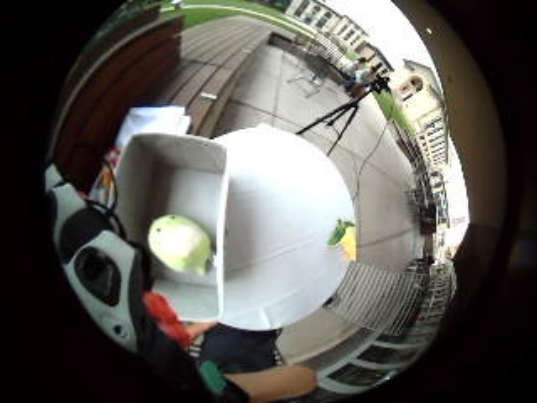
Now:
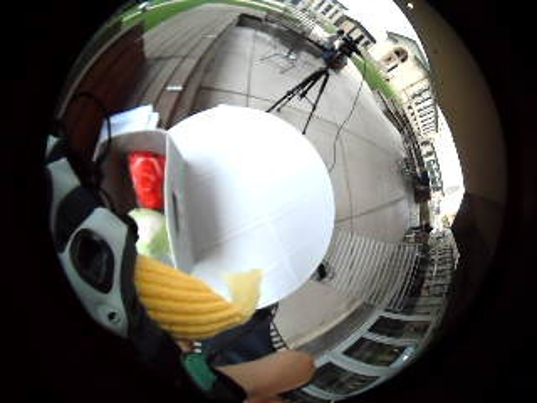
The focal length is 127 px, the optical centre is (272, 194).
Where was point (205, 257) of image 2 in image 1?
[233, 278]
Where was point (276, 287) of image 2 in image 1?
[293, 311]
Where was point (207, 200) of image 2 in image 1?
[243, 220]
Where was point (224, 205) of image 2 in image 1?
[259, 227]
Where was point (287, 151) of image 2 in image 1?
[320, 181]
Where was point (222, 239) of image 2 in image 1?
[252, 261]
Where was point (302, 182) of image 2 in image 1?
[330, 211]
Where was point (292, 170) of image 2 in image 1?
[323, 199]
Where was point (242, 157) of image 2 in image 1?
[281, 181]
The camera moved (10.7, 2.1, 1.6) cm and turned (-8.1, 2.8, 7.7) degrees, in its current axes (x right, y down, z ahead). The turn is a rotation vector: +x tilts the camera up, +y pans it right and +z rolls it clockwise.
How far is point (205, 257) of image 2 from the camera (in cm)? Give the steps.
Same point in image 1: (233, 278)
Lens distortion: too large to triangulate
Estimated depth: about 35.1 cm
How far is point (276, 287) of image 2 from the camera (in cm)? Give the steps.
Same point in image 1: (293, 311)
Lens distortion: too large to triangulate
Estimated depth: about 43.1 cm
